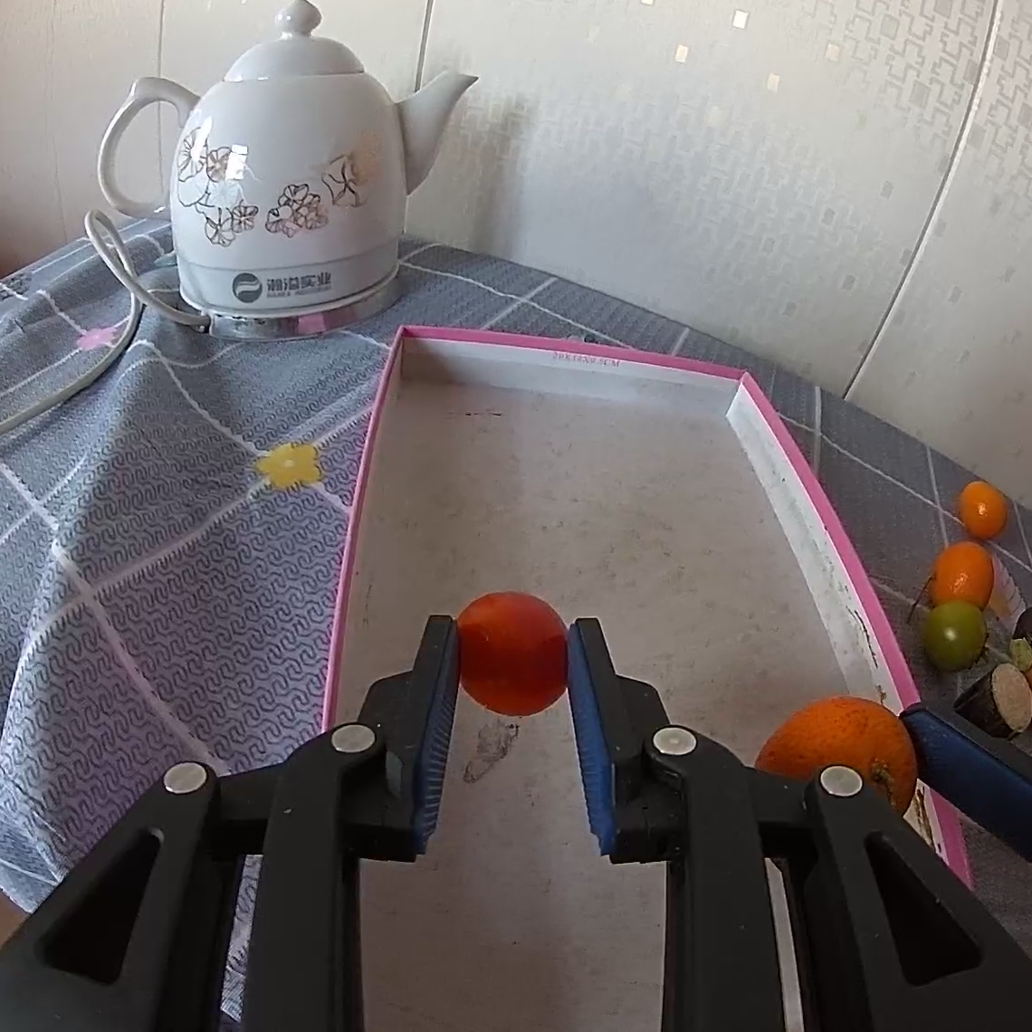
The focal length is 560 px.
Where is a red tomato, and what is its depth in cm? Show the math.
Pixel: (512, 633)
Endpoints: (509, 591), (515, 715)
Size in pixels = √((515 - 509)² + (715 - 591)²) = 124 px
True size ≈ 2.9 cm
Distance from the camera = focal length · true size / size in pixels = 560 · 2.9 / 124 = 13.1 cm
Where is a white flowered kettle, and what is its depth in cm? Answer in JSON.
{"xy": [296, 171], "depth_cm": 23.4}
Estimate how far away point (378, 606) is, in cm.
18.0
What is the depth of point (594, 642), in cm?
11.0
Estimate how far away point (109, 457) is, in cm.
16.7
